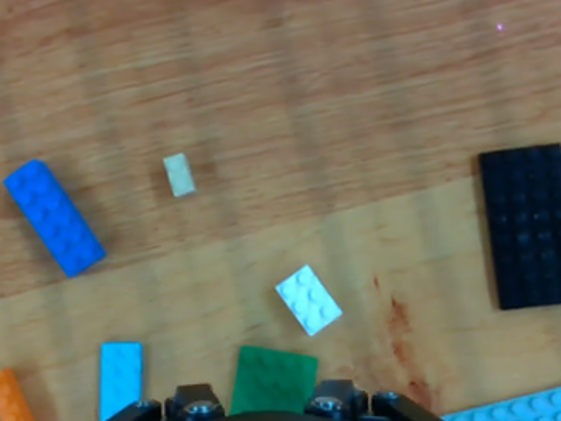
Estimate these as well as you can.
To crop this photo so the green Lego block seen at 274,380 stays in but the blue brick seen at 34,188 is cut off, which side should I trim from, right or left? Left
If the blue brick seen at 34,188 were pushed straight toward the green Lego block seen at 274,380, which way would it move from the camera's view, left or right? Right
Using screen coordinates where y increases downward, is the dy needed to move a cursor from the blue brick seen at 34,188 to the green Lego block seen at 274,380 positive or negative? Positive
